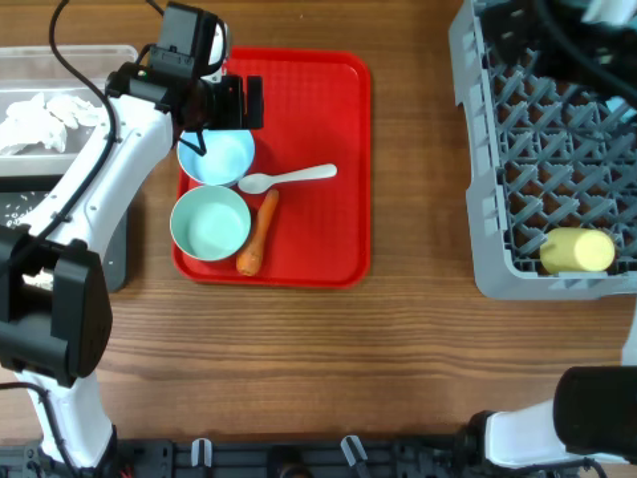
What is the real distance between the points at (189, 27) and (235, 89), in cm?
13.3
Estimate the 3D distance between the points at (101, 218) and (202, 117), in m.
0.261
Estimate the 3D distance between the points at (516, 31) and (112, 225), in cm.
41.7
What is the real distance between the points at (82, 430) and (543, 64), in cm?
57.6
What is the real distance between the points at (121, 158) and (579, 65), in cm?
43.1
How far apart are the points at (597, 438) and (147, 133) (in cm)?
43.9
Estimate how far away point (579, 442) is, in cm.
45.4
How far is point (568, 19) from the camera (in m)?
0.558
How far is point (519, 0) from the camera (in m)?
0.576
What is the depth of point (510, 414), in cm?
64.7
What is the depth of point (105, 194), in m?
0.502
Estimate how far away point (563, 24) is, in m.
0.558
